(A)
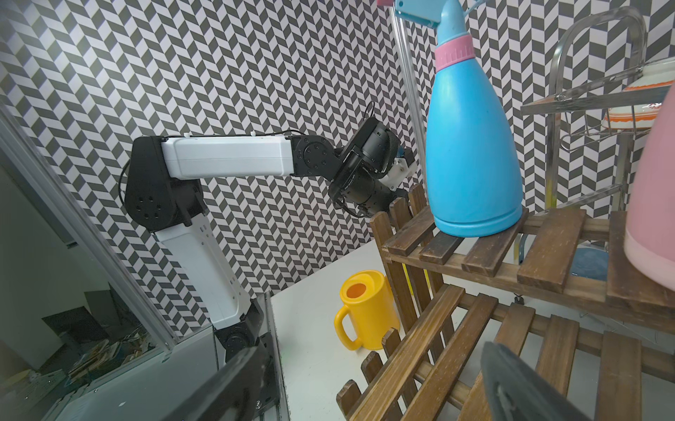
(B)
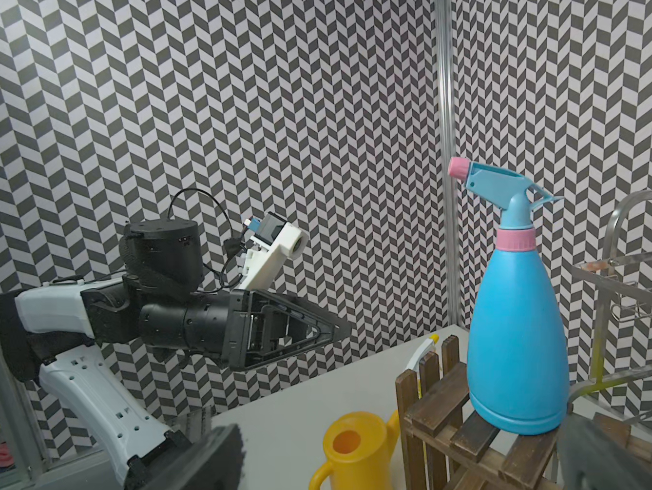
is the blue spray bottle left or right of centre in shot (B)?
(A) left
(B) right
B
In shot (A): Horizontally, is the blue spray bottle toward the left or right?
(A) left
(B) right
B
